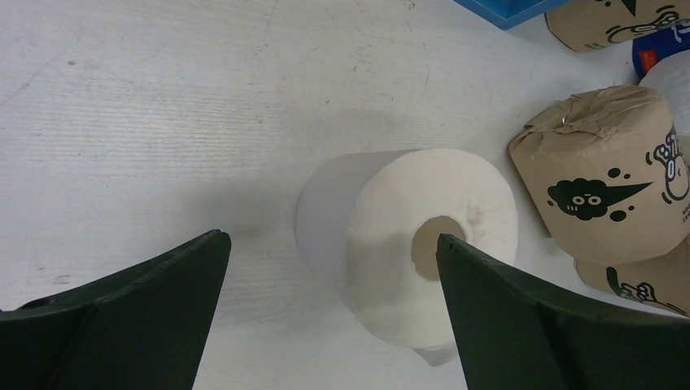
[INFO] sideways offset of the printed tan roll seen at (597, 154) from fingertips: Right by 18.4 cm
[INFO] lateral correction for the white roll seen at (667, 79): Right
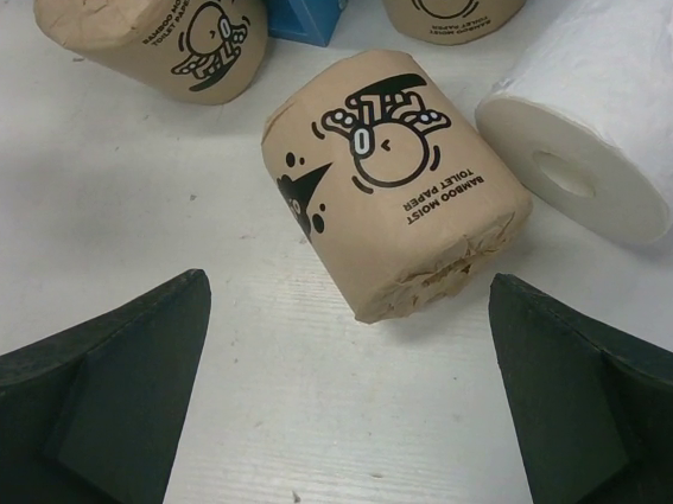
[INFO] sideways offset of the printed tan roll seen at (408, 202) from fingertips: Right by 2.6 cm
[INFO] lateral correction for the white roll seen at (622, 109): Right
